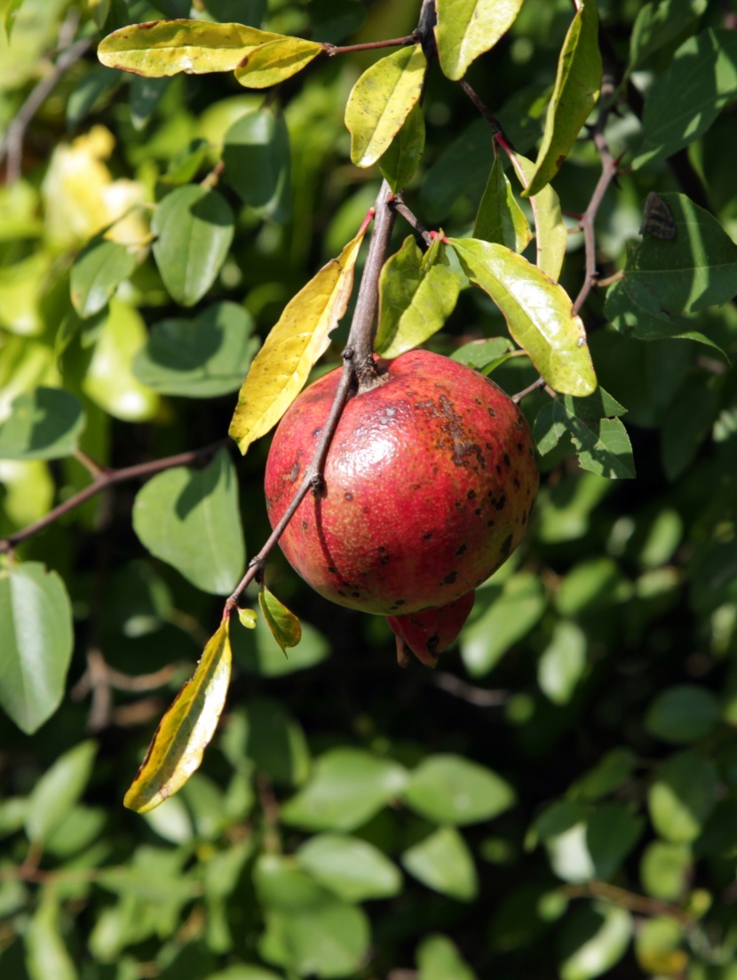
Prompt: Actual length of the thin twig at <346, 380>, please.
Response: 4.8 inches

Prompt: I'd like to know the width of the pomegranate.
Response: 2.8 inches

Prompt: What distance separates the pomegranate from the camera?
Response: 15.6 inches

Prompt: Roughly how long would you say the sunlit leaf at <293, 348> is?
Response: 2.7 inches

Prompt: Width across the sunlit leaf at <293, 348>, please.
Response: 0.6 inches

